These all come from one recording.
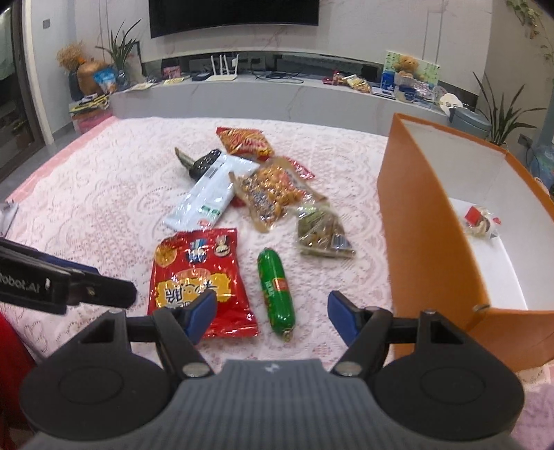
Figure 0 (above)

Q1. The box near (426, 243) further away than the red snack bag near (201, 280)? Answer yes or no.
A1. No.

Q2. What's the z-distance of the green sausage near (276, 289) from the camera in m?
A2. 0.211m.

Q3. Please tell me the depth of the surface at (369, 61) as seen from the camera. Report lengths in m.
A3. 1.322m.

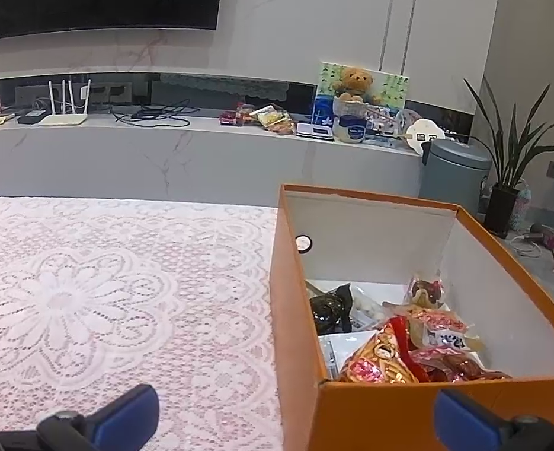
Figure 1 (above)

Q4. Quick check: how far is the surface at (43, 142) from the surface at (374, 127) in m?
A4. 1.342m.

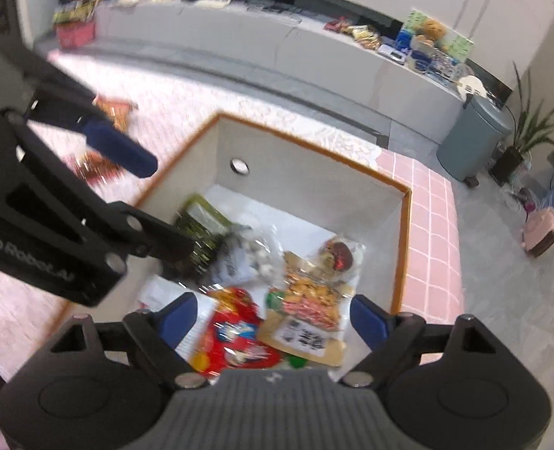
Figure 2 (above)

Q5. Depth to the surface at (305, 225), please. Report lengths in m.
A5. 0.351m.

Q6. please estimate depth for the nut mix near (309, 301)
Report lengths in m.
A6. 0.263m.

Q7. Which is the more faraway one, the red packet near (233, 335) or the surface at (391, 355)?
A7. The red packet near (233, 335).

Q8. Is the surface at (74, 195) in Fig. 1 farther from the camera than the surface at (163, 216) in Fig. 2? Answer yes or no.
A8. Yes.

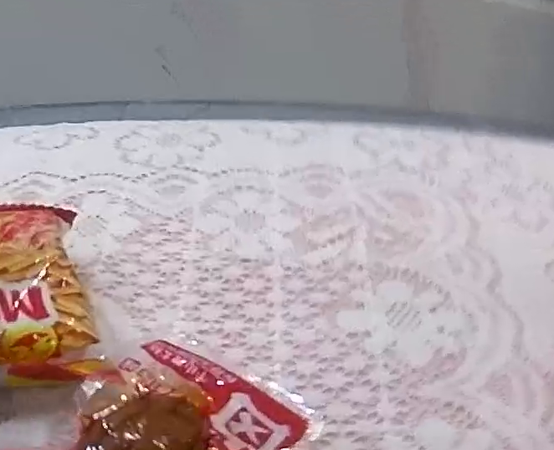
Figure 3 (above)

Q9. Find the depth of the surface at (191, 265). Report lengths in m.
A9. 0.263m.

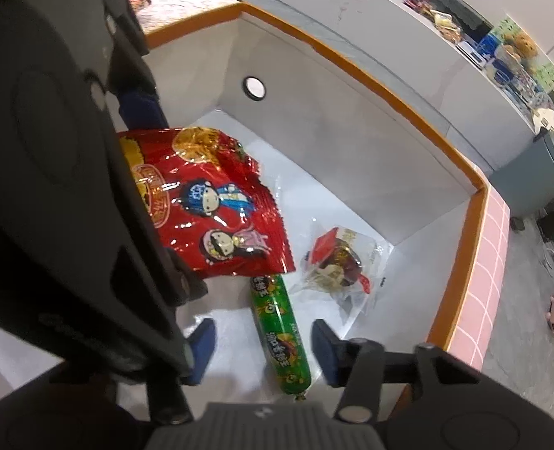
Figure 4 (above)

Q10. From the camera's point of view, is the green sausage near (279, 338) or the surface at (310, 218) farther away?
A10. The surface at (310, 218).

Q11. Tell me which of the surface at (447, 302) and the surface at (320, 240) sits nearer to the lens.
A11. The surface at (447, 302).

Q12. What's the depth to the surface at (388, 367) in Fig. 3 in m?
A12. 0.220m.

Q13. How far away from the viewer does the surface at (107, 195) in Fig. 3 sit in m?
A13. 0.308m.

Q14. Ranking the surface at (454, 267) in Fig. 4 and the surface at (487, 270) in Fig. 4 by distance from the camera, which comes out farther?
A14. The surface at (487, 270) in Fig. 4.

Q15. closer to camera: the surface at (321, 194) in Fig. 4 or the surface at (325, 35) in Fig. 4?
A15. The surface at (321, 194) in Fig. 4.

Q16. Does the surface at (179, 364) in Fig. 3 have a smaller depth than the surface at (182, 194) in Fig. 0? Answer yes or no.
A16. Yes.

